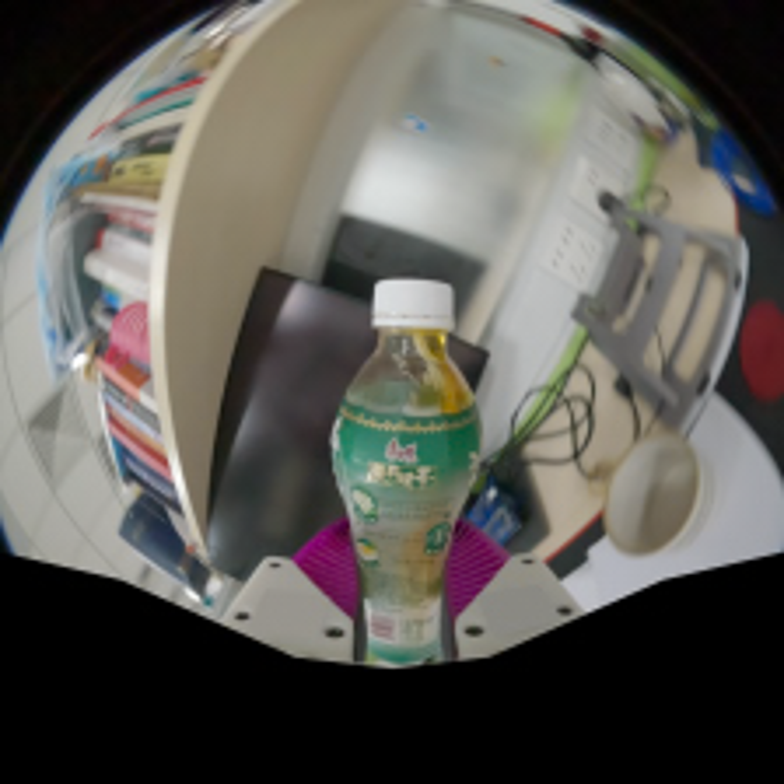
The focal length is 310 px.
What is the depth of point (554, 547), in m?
0.31
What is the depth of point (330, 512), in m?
0.42
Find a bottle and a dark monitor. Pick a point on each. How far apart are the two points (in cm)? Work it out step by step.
Bottle: at (407, 435), depth ~ 9.2 cm
Dark monitor: at (299, 344), depth ~ 36.9 cm
Offset in the image plane ~ 14.1 cm
Depth offset = 36.9 - 9.2 = 27.7 cm
Total distance = sqrt(offset in the image plane**2 + depth offset**2) = sqrt(14.1**2 + 27.7**2) = 31.1 cm
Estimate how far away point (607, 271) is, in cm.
27.5
